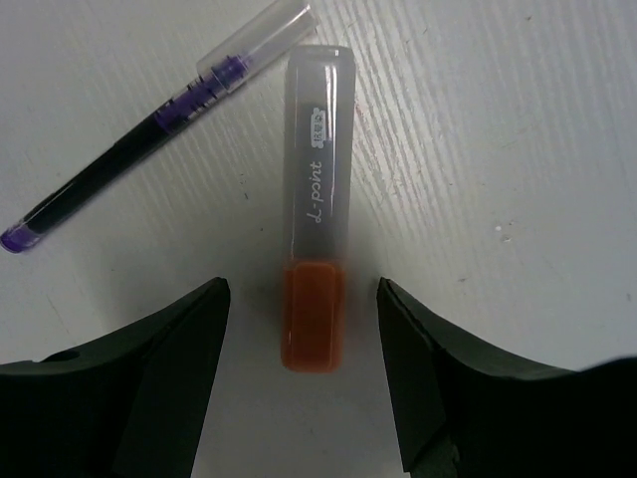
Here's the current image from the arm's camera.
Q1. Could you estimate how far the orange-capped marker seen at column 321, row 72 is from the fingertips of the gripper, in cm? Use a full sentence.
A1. From the fingertips, the distance to the orange-capped marker seen at column 321, row 72 comes to 7.8 centimetres.

